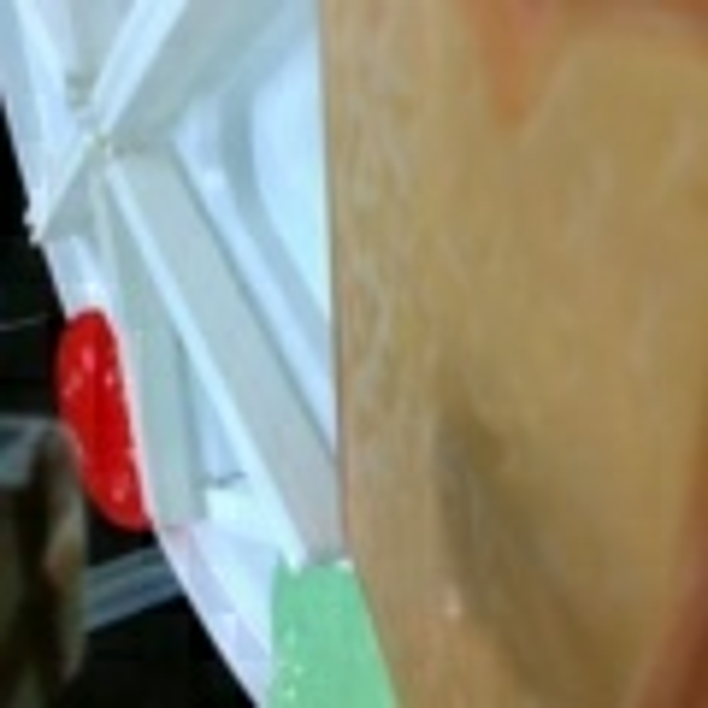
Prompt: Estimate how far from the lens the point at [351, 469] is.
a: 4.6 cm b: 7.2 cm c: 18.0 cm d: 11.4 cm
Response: d: 11.4 cm

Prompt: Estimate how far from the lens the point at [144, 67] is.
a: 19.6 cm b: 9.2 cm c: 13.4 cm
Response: c: 13.4 cm

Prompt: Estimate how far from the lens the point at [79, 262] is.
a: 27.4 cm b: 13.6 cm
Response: a: 27.4 cm

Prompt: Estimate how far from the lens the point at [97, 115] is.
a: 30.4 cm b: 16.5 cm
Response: b: 16.5 cm

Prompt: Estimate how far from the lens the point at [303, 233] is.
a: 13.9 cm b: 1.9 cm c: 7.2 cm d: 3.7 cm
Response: a: 13.9 cm

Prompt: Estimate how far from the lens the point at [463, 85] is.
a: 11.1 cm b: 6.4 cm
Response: b: 6.4 cm

